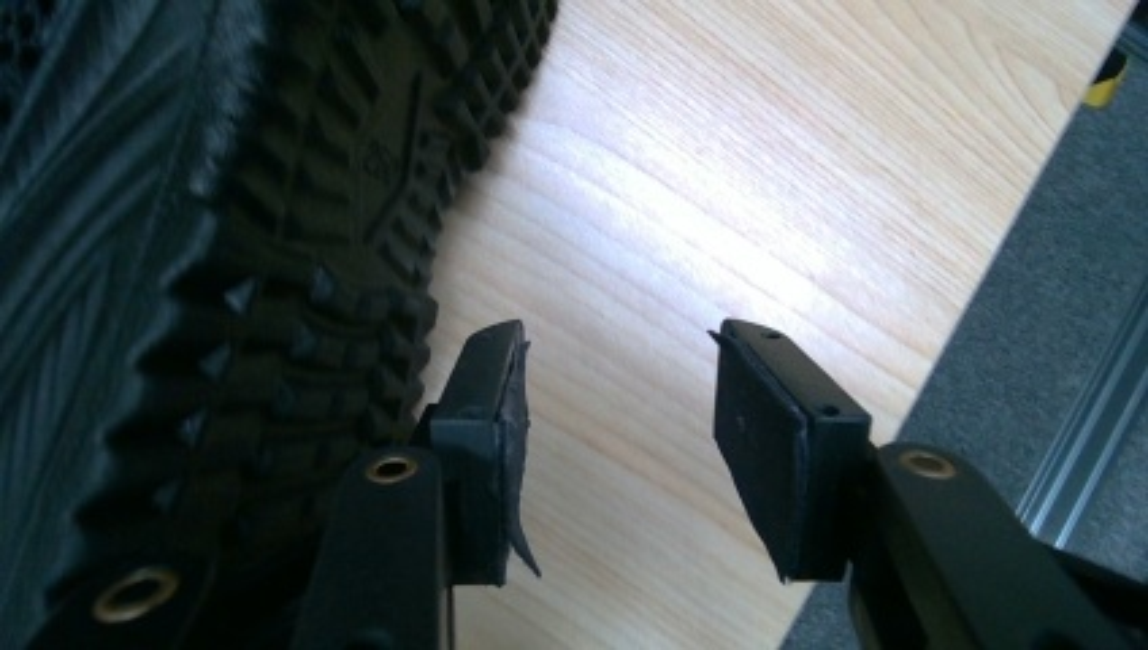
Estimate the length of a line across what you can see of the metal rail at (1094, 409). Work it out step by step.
Real size ≈ 8.0 cm
Edges: (1078, 400), (1125, 426)
Apparent size = √((1125 − 1078)² + (426 − 400)²) = 54 px
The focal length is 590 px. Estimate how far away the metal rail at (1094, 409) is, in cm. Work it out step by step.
Depth = focal length × real size ÷ apparent size = 590 × 8.0 ÷ 54 = 87.4 cm
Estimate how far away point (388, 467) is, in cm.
7.1
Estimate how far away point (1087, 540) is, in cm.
82.5
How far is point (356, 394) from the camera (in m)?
0.117
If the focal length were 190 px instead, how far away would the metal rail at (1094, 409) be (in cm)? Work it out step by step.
Depth = focal length × real size ÷ apparent size = 190 × 8.0 ÷ 54 = 28.1 cm
